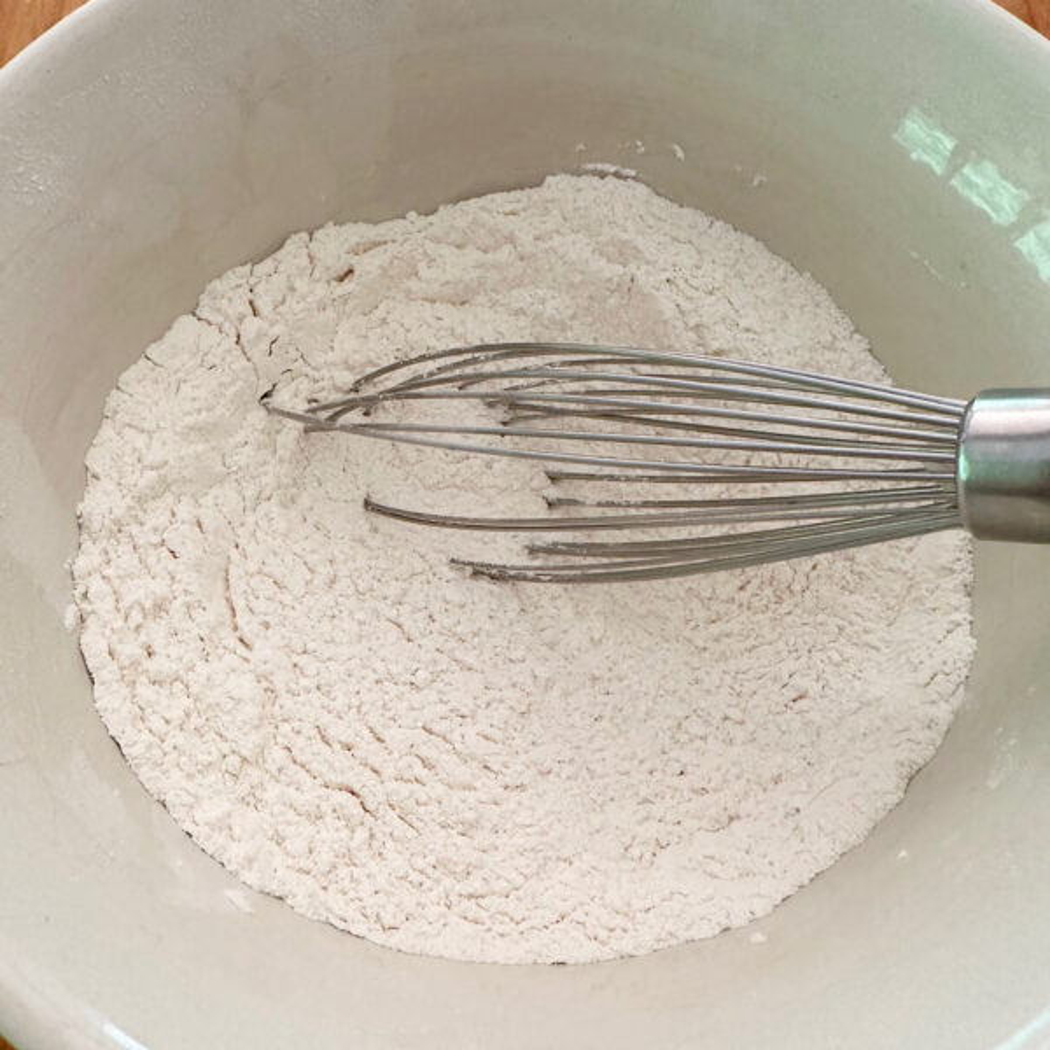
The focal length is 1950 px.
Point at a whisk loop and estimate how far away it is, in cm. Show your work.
Position in the image: (667, 454)
Endpoints: (263, 401), (956, 480)
Apparent size = √((956 - 263)² + (480 - 401)²) = 697 px
Real size ≈ 13.2 cm
Depth = focal length · real size / apparent size = 1950 · 13.2 / 697 = 36.9 cm
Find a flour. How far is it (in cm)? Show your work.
Position in the image: (459, 674)
Endpoints: (102, 436), (900, 793)
Apparent size = √((900 - 102)² + (793 - 436)²) = 874 px
Real size ≈ 16.5 cm
Depth = focal length · real size / apparent size = 1950 · 16.5 / 874 = 36.8 cm
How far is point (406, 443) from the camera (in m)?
0.383
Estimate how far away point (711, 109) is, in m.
0.398
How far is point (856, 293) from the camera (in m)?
0.403
